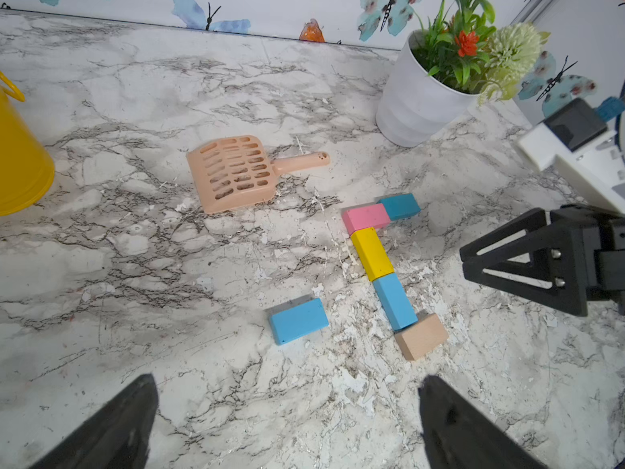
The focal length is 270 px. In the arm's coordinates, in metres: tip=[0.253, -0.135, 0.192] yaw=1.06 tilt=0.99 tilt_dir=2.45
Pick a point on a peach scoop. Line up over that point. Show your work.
Peach scoop: pixel (232, 173)
Where the gripper would land: (234, 389)
Gap right in the image ≈ -0.023 m
Gap up in the image ≈ 0.211 m
Image right, in the arm's axes = (cos(yaw), sin(yaw)) = (cos(1.06), sin(1.06)) = (0.489, 0.872)
Image up, in the arm's axes = (-sin(yaw), cos(yaw)) = (-0.872, 0.489)
Move = gap right × image right + gap up × image up = -0.023 × (0.489, 0.872) + 0.211 × (-0.872, 0.489) = (-0.195, 0.083) m
Target = tip + move = (0.253, -0.135) + (-0.195, 0.083) = (0.058, -0.052) m
Distance to move = √((-0.195)² + 0.083²) = 0.212 m
Lined up before moving (within 0.02 m)? 0.212 ≥ 0.02, so no
